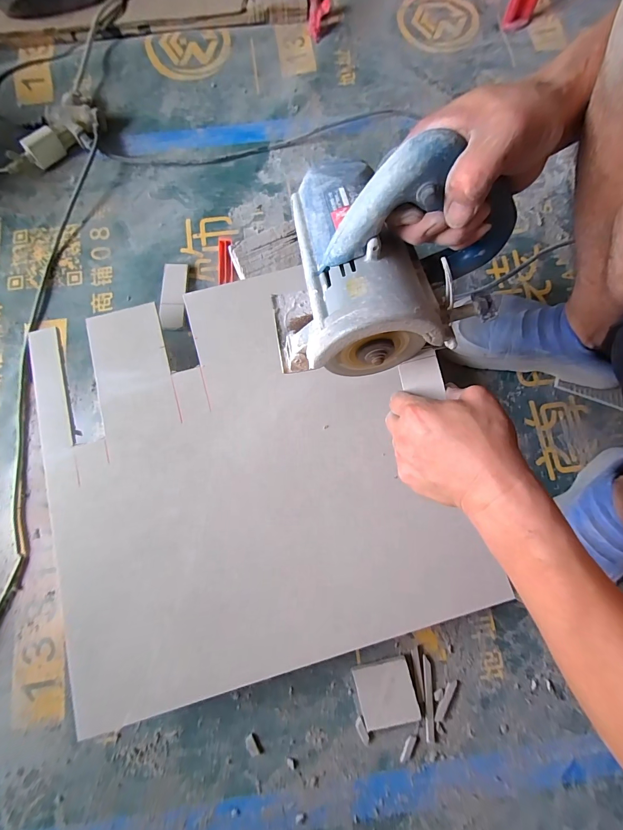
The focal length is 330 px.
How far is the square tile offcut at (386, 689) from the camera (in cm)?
41.6
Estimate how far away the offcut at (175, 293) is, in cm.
52.0
